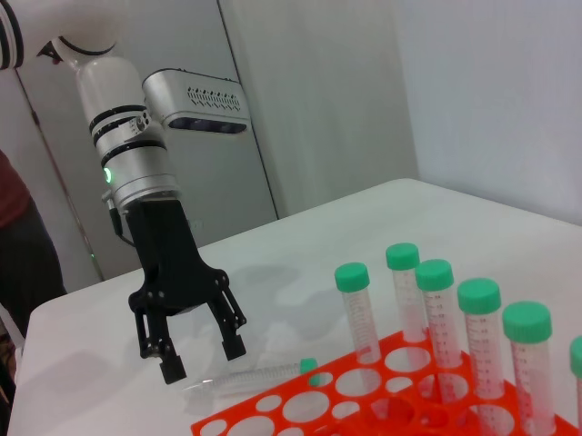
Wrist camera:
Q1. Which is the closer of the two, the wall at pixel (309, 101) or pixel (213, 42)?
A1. It looks like the wall at pixel (309, 101) is nearer.

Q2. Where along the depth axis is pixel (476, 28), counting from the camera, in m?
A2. Approximately 0.705 meters.

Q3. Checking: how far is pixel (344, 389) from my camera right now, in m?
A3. Roughly 0.373 meters.

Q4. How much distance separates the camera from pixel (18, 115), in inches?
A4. Depth: 74.0 inches.

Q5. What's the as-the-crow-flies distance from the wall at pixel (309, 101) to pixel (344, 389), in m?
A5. 1.247 meters

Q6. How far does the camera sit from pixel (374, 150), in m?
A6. Its depth is about 1.307 meters.

